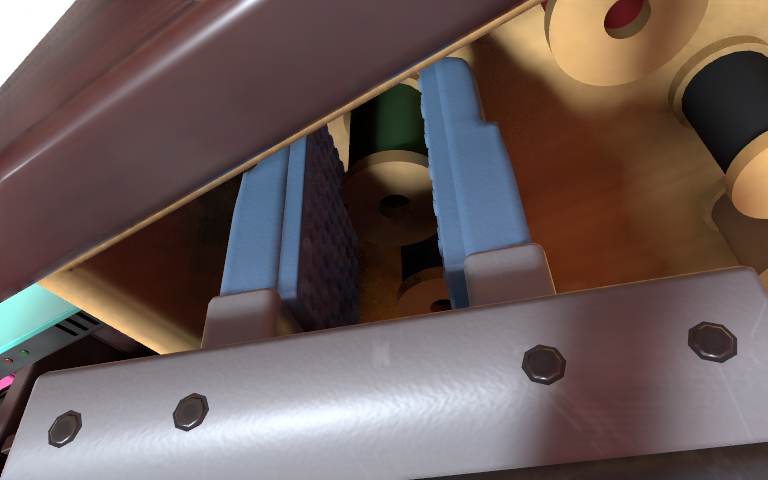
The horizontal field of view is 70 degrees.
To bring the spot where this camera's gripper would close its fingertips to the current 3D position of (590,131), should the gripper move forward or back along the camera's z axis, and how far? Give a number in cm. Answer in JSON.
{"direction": "forward", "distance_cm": 3.4}

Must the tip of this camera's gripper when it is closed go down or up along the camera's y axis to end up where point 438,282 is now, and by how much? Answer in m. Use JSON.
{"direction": "down", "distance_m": 0.035}

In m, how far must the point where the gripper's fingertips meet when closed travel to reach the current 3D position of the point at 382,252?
0.076

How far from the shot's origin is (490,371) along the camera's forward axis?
6.3 cm

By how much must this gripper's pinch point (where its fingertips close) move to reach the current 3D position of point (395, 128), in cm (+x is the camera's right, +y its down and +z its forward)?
(0.3, -0.3, 0.2)

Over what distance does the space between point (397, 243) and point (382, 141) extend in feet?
0.086

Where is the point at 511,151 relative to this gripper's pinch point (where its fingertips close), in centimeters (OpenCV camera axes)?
(3.9, -0.4, 3.9)

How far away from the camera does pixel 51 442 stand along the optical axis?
7.1 centimetres

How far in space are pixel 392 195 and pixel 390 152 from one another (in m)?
0.018

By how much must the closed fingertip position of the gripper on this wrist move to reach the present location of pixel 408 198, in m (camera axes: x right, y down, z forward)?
(0.006, 0.014, -0.002)

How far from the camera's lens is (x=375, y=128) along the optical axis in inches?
5.23

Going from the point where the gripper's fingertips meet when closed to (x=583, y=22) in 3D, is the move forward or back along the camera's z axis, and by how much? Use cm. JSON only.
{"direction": "back", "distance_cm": 3.2}

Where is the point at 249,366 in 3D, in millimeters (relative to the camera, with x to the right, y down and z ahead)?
(-17, 16, 71)

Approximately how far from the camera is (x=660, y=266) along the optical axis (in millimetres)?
208

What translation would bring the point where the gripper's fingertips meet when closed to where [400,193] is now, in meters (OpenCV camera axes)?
(0.004, 0.013, -0.003)

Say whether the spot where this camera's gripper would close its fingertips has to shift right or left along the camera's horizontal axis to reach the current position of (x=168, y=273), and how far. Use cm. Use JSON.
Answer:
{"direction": "left", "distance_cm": 4.4}

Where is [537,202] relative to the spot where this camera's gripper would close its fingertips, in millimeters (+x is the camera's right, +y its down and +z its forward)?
(51, 11, 54)

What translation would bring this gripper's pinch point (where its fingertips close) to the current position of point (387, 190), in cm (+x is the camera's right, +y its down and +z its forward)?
(0.1, 1.2, -0.4)

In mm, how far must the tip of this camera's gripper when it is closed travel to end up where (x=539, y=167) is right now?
65

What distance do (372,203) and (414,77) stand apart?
0.040 metres
